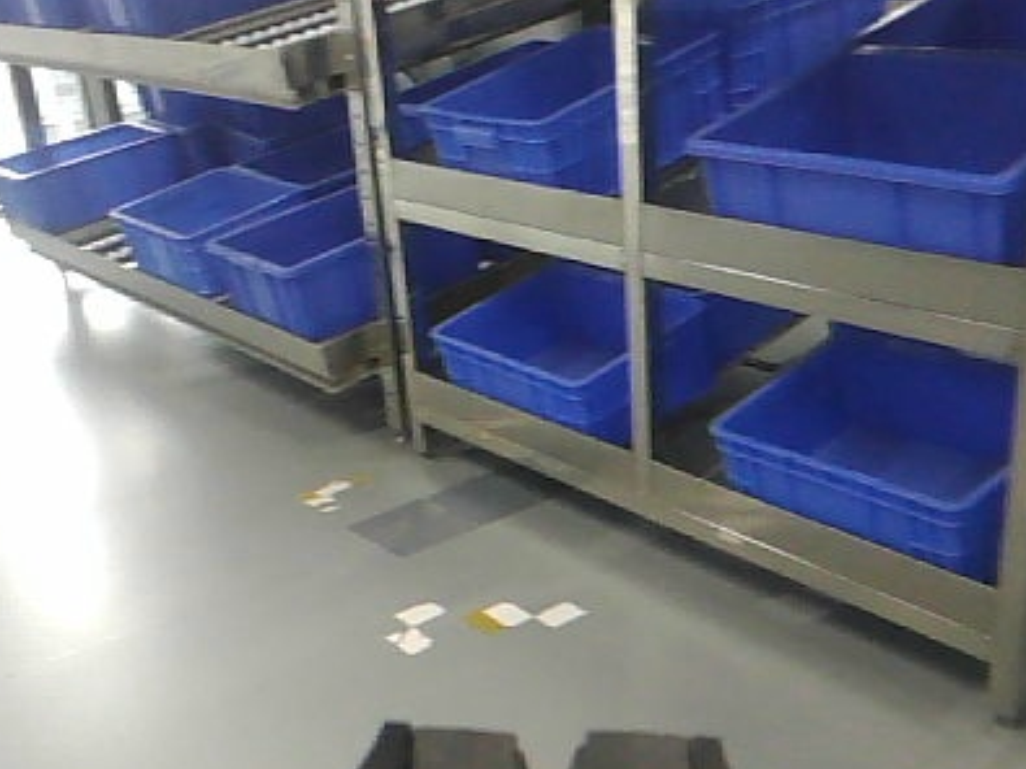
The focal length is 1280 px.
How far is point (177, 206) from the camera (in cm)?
300.6
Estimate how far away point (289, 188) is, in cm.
299.7
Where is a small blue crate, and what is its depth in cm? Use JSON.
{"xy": [190, 211], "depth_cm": 302.2}
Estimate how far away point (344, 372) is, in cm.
258.6
